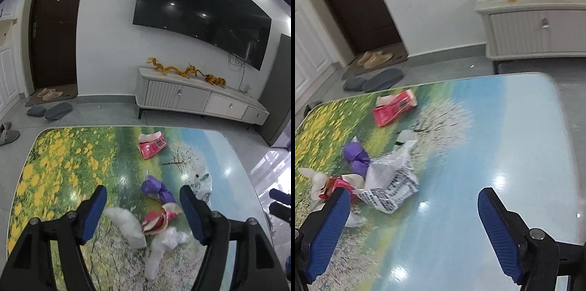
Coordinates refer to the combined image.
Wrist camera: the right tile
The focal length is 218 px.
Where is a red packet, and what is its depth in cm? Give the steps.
Location: (395, 106)
Endpoints: (373, 115), (415, 97)
Size in the image = sqrt((415 - 373)^2 + (115 - 97)^2) = 46 px
Actual size ≈ 8.2 cm
Distance = focal length * actual size / size in the image = 218 * 8.2 / 46 = 38.9 cm
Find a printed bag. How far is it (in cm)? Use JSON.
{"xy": [391, 178], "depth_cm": 25.0}
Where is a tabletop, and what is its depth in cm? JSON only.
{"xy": [506, 136], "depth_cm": 26.3}
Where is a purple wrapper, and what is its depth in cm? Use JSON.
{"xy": [358, 156], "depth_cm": 30.2}
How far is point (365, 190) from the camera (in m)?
0.24
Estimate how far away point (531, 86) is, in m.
0.30
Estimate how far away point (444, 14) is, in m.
1.23
